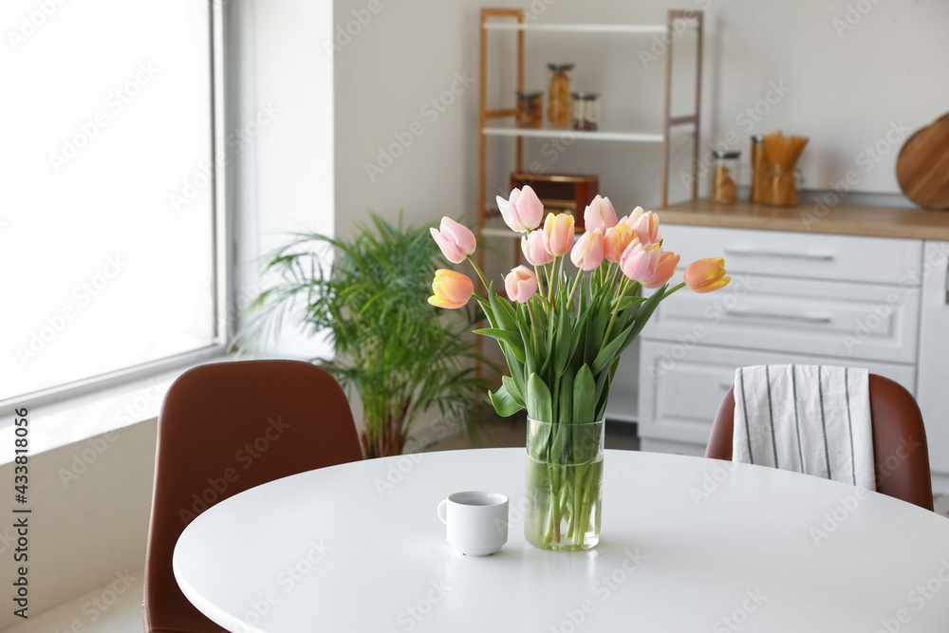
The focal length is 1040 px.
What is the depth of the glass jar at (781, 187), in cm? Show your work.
Opposite edges: (779, 164), (779, 206)
Real size ≈ 14.3 cm
Size in the image = 206 - 164 = 42 px
Depth = focal length × real size / size in the image = 1040 × 14.3 / 42 = 354.1 cm
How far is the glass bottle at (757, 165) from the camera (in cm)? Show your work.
Opposite edges: (759, 136), (756, 202)
Real size ≈ 23.6 cm
Size in the image = √((759 - 756)² + (202 - 136)²) = 66 px
Depth = focal length × real size / size in the image = 1040 × 23.6 / 66 = 371.9 cm
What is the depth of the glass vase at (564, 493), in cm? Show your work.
Opposite edges: (565, 423), (561, 550)
Real size ≈ 16.1 cm
Size in the image = √((565 - 561)² + (550 - 423)²) = 127 px
Depth = focal length × real size / size in the image = 1040 × 16.1 / 127 = 131.8 cm
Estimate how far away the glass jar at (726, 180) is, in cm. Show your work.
Opposite edges: (727, 150), (725, 203)
Real size ≈ 18.8 cm
Size in the image = √((727 - 725)² + (203 - 150)²) = 53 px
Depth = focal length × real size / size in the image = 1040 × 18.8 / 53 = 368.9 cm
